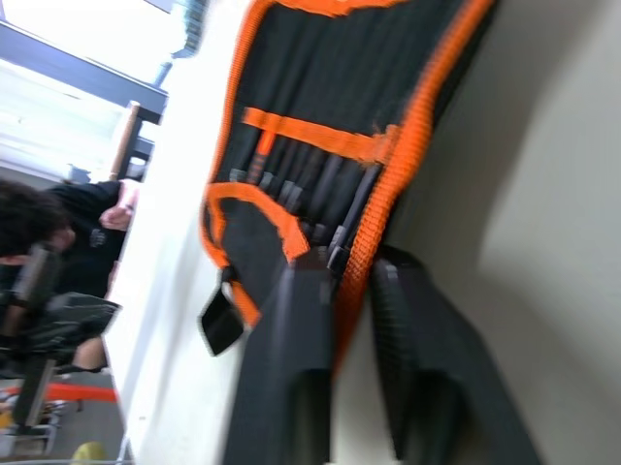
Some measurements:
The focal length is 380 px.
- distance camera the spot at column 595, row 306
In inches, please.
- 2.9 inches
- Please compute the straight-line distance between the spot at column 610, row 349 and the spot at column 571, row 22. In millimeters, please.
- 73 millimeters
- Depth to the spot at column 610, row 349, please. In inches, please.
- 2.7 inches
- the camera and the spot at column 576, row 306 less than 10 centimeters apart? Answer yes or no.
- yes
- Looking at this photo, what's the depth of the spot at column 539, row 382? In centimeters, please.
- 7.7 centimeters
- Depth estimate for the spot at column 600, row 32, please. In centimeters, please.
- 8.3 centimeters
